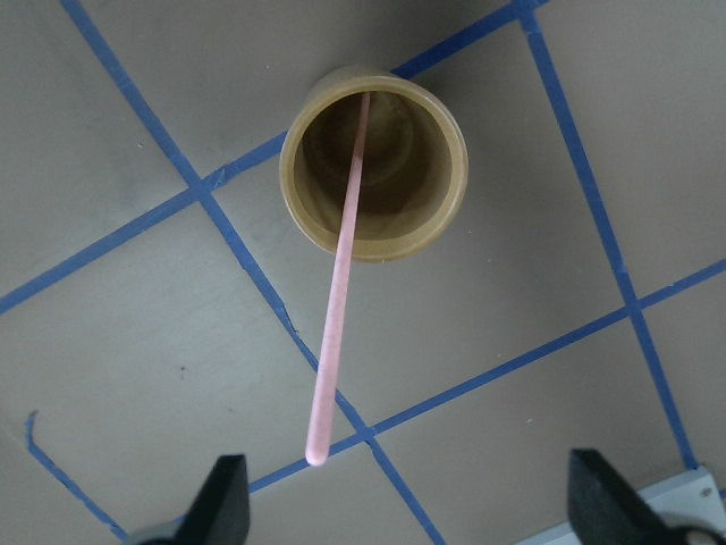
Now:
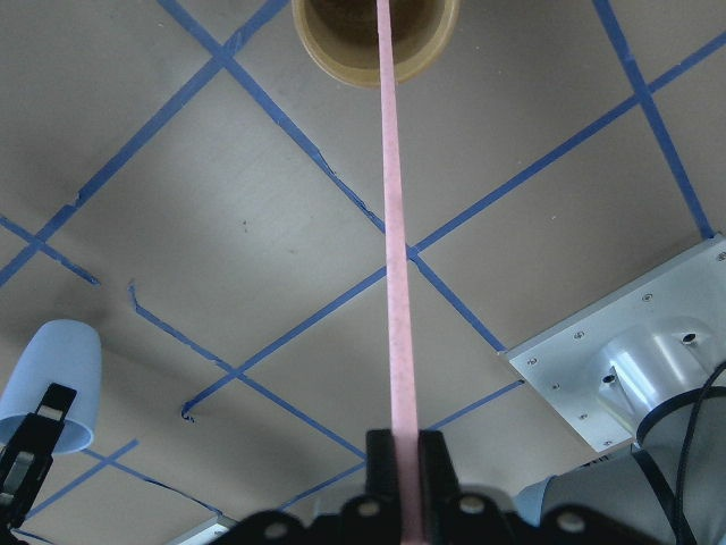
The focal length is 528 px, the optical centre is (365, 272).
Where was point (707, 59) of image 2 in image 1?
[700, 284]
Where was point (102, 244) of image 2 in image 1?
[9, 364]
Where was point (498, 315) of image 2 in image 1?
[455, 521]
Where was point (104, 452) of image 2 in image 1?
out of view
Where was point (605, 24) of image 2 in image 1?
[602, 233]
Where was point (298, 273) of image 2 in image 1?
[233, 436]
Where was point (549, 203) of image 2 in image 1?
[526, 404]
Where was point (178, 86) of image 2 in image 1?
[143, 211]
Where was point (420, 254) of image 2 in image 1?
[376, 437]
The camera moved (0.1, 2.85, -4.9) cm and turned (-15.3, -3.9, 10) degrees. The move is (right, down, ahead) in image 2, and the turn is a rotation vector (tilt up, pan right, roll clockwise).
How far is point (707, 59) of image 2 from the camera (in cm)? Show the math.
Same point in image 1: (700, 284)
Lens distortion: small
Corrected for the turn = (700, 284) rotated by (15.3, 3.9, -10) degrees = (754, 69)
Disparity in x = 754 − 707 = 47 px
Pixels from centre = 754 − 365 = 389 px
Depth = (focal length × move right − pixels from centre × move ahead) ÷ disparity = (528 × 0.1 − 389 × (-4.9)) ÷ 47 = (52.8 − (-1906.1)) ÷ 47 = 1958.9 ÷ 47 = 41.7 cm
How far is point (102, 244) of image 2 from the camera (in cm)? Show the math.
Same point in image 1: (9, 364)
Lens distortion: small
Corrected for the turn = (9, 364) rotated by (15.3, 3.9, -10) degrees = (75, 275)
Disparity in y = 275 − 244 = 31 px
Pixels from centre = 275 − 272 = 3 px
Depth = (focal length × move down − pixels from centre × move ahead) ÷ disparity = (528 × 2.85 − 3 × (-4.9)) ÷ 31 = (1504.8 − (-14.7)) ÷ 31 = 1519.5 ÷ 31 = 49.0 cm
